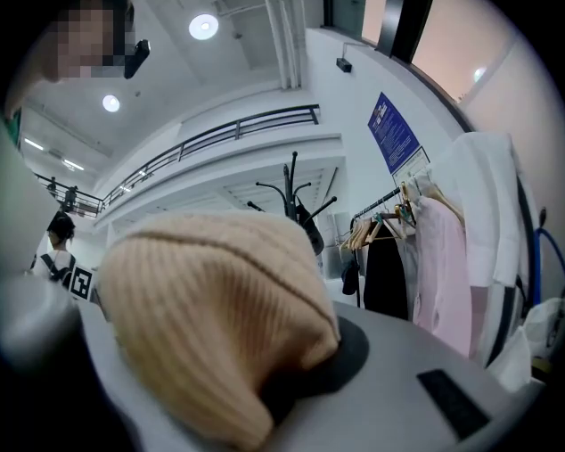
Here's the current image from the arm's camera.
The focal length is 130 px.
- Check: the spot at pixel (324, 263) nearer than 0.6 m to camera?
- Nope
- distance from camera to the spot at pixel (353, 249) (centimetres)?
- Approx. 67.6 cm
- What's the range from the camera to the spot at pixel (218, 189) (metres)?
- Approx. 2.093 m
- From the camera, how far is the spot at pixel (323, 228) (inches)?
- Approx. 53.3 in
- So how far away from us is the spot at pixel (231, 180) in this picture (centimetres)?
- Approx. 169.3 cm
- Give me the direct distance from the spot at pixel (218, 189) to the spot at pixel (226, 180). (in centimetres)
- Approx. 51.9 cm
